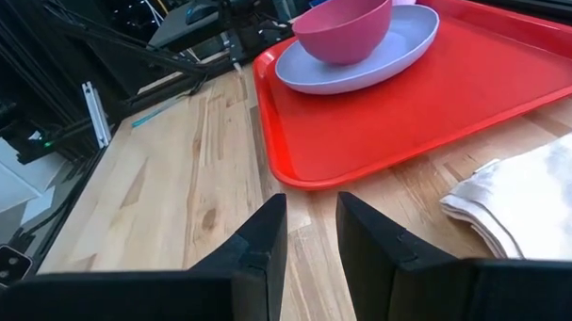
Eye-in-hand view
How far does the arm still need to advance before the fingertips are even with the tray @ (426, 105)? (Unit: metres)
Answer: 0.25
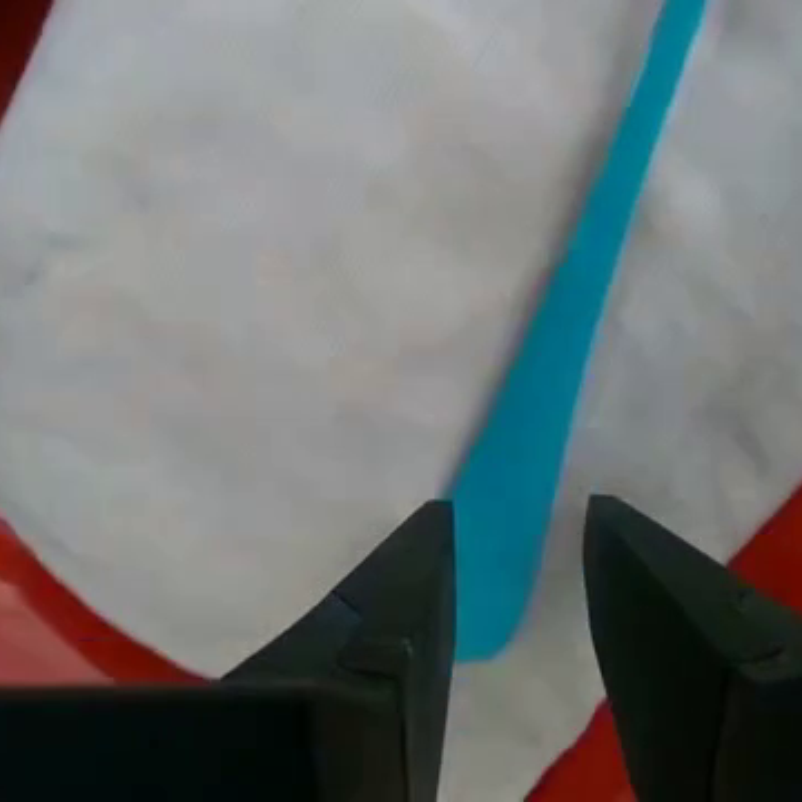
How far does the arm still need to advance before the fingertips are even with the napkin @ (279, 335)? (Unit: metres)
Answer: 0.01
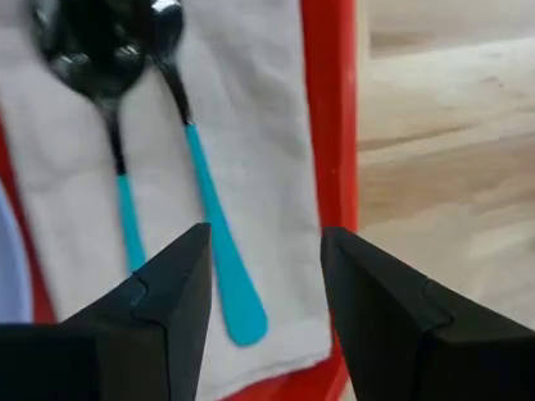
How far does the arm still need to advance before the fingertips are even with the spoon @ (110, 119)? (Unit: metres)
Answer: 0.06
